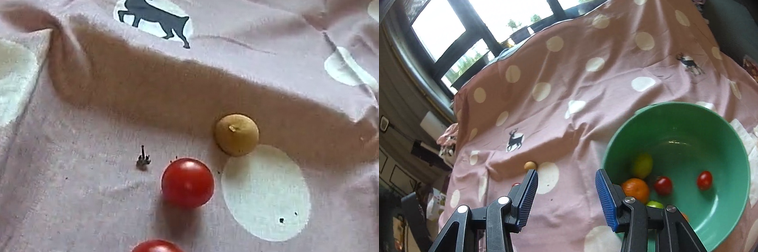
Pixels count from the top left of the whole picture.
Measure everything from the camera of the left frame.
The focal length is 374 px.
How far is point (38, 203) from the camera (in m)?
0.178
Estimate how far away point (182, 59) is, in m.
0.225
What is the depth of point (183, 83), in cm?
22.8
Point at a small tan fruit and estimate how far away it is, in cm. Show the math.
Location: (236, 134)
Opposite edges: (221, 118), (251, 151)
Size in pixels = √((251 − 221)² + (151 − 118)²) = 45 px
Actual size ≈ 2.8 cm
Distance from the camera = focal length × actual size / size in pixels = 374 × 2.8 / 45 = 23.3 cm
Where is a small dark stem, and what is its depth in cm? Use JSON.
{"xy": [143, 157], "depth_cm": 21.1}
